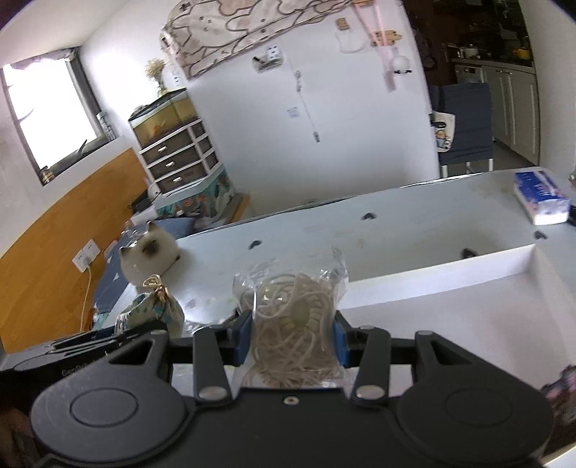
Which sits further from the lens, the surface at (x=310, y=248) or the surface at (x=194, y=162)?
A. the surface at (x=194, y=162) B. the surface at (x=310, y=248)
A.

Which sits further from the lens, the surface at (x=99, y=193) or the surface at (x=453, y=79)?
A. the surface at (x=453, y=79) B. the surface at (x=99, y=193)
A.

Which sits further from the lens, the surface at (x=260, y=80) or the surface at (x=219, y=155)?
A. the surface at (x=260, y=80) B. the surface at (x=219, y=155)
B.

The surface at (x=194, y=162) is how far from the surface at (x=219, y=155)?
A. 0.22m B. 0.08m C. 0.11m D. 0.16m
A.

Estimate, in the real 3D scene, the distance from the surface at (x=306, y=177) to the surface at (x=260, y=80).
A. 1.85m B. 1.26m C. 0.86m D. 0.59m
D.

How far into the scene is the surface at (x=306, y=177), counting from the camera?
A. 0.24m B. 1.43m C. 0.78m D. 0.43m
B.

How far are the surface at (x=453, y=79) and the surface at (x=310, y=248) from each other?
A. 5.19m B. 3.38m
B.

